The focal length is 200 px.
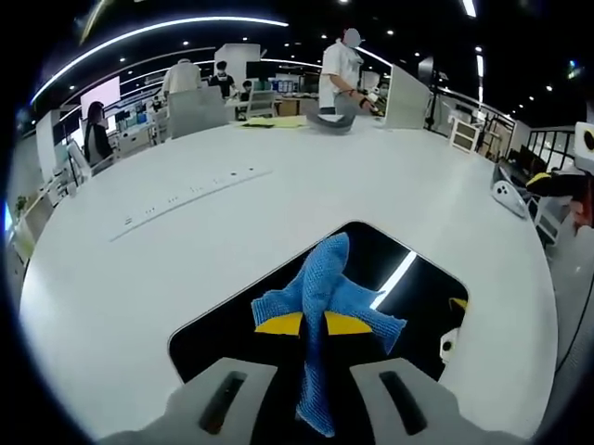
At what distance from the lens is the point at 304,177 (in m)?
0.314

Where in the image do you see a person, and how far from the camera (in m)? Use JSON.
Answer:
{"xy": [342, 69], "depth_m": 1.085}

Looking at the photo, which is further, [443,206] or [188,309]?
[443,206]

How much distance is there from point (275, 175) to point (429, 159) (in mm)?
481

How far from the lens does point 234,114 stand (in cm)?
223.3

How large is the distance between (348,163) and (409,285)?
28.8cm

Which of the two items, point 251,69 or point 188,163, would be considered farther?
point 251,69

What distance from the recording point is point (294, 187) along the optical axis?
0.284 meters

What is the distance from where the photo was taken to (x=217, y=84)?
2804mm

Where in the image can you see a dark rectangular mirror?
(422, 297)

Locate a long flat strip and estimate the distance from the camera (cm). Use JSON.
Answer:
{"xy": [186, 197], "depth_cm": 25.5}

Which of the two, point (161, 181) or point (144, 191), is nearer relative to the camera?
point (144, 191)

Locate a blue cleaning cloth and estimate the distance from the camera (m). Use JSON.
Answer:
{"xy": [325, 278], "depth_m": 0.126}

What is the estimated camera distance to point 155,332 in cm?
10.4

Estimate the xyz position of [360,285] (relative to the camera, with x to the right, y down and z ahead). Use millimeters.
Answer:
(44, 48, 153)

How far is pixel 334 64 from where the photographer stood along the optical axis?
104.5 cm

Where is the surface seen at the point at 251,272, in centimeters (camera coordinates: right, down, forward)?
(-4.8, 4.0, 16.4)

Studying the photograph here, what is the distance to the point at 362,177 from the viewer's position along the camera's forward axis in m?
0.329

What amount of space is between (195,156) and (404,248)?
48.7cm

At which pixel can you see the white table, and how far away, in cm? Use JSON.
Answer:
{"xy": [390, 185], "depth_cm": 31.2}

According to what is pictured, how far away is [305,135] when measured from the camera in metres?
0.559

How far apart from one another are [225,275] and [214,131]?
72.4cm
